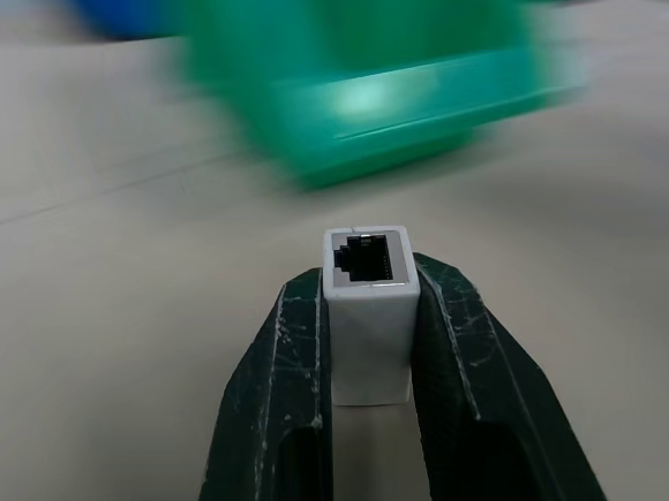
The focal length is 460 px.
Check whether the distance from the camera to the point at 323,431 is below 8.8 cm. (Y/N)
Y
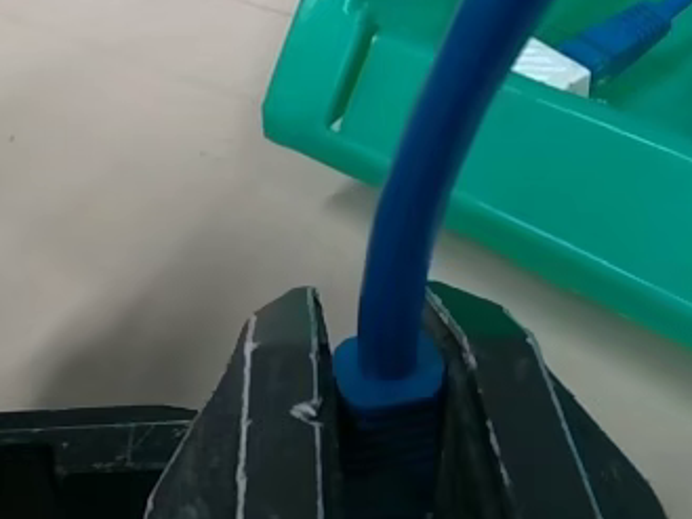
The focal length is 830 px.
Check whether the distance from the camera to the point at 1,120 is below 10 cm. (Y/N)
N
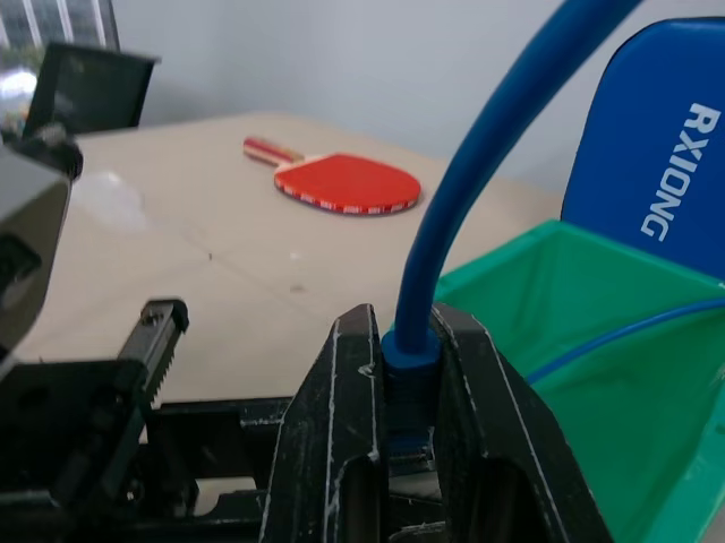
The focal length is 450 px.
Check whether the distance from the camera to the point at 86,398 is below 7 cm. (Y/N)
N
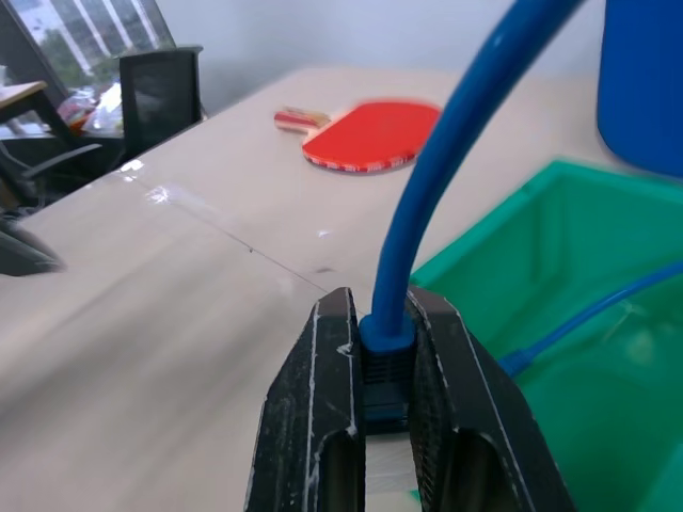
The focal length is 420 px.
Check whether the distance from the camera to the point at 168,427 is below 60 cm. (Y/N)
Y
